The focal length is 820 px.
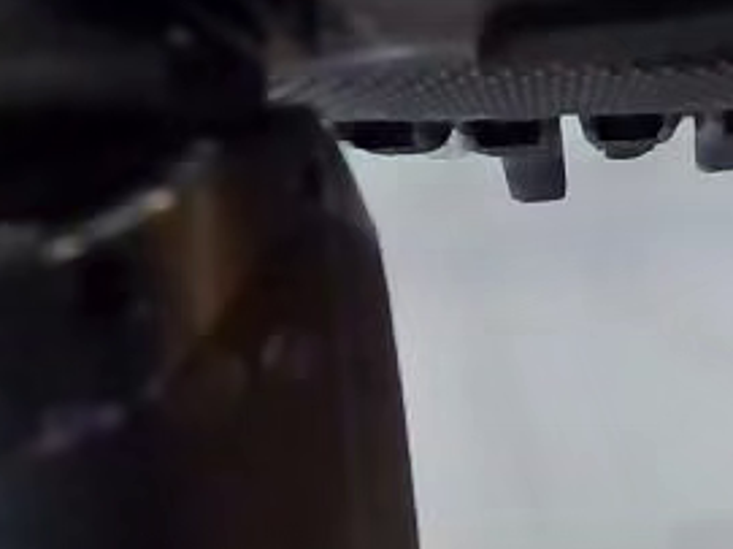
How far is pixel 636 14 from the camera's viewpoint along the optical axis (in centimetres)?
7.5

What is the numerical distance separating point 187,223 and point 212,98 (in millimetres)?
12

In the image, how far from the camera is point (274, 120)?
0.062 m

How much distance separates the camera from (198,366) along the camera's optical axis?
4.7cm

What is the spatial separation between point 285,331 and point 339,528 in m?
0.015

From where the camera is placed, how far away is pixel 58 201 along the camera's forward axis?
0.044 m

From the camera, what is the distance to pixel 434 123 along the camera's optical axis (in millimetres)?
98

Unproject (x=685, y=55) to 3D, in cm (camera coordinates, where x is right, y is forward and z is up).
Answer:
(3.3, 8.1, 2.2)

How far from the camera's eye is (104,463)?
0.049m

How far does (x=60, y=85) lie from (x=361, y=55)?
1.29 inches

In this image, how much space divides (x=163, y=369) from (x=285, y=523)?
0.014m

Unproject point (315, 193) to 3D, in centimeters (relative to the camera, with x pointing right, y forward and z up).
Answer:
(-0.3, 6.0, 0.6)

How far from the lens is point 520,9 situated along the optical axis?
0.072 metres

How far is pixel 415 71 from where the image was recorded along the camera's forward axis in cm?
7.9

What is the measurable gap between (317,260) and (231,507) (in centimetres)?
1.7

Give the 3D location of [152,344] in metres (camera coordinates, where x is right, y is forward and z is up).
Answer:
(-0.011, 0.045, -0.004)

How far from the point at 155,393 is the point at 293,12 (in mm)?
39

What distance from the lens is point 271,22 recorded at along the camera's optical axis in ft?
0.233
